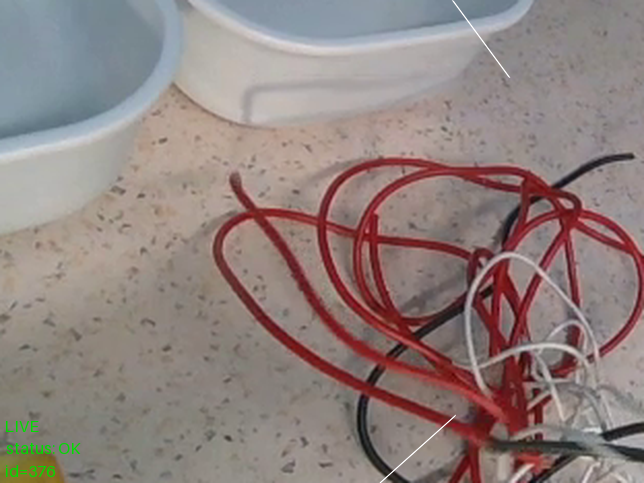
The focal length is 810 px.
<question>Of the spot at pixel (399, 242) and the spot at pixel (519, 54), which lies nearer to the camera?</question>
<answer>the spot at pixel (399, 242)</answer>
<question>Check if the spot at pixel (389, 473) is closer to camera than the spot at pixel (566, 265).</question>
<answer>yes</answer>
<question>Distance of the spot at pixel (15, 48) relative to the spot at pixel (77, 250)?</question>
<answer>86 mm</answer>
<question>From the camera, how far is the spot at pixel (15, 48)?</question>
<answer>312 mm</answer>
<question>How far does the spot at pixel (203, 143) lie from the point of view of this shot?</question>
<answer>317 mm</answer>
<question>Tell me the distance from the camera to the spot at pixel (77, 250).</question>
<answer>280 mm</answer>
